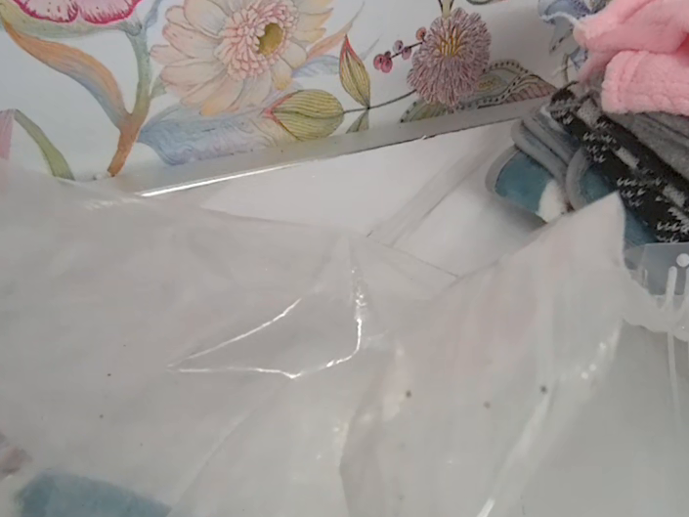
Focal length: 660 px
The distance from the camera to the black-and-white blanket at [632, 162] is 0.410 m.
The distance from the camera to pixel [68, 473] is 0.319 m.
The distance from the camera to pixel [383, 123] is 0.590 m.
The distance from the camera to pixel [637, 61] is 0.370 m.
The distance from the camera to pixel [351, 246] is 0.452 m.
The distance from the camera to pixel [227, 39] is 0.475 m.
